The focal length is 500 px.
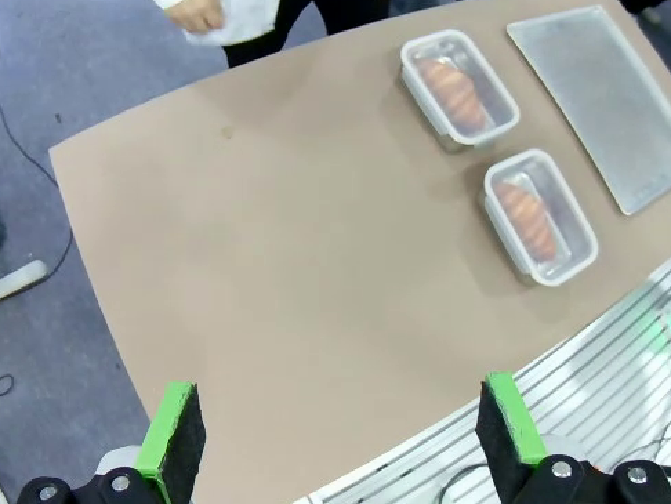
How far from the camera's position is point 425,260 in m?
0.697

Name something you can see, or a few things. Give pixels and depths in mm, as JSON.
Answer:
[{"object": "perforated metal tray", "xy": [604, 105], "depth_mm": 829}]

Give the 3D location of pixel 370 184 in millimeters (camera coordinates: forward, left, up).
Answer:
(712, -50, 97)

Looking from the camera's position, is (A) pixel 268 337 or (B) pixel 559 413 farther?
(B) pixel 559 413

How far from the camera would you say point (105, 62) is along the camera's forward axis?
1.657 meters

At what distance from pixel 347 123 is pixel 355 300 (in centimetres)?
26.5

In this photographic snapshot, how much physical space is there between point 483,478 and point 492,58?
72.6cm

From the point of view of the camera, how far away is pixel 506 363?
674 mm

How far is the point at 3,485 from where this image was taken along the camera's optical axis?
126.0 cm

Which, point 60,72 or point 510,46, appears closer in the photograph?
point 510,46

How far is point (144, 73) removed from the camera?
1668mm

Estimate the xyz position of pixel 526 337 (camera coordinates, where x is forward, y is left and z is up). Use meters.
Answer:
(0.691, -0.280, -0.125)

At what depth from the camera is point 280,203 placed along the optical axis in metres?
0.681

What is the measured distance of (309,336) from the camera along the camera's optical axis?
646 millimetres

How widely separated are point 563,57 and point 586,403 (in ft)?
2.158

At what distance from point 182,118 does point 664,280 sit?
3.254 ft

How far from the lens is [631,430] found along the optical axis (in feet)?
2.706

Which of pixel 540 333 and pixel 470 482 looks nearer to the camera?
pixel 540 333
